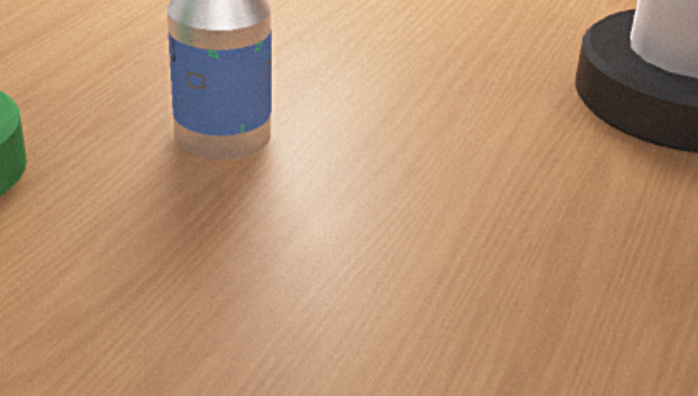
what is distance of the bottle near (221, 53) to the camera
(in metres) 0.55 metres
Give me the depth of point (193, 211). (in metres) 0.54 metres
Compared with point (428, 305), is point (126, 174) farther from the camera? yes
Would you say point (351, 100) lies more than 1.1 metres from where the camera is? no
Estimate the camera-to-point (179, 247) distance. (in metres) 0.52 metres
